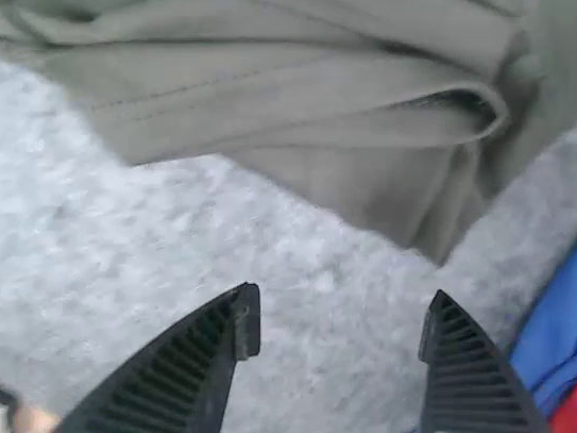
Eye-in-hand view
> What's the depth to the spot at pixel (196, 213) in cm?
18.7cm.
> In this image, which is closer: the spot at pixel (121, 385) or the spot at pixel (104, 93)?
The spot at pixel (121, 385).
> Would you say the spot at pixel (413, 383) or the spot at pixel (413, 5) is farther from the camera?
The spot at pixel (413, 383).
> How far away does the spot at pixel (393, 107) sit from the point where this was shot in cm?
16.8cm.
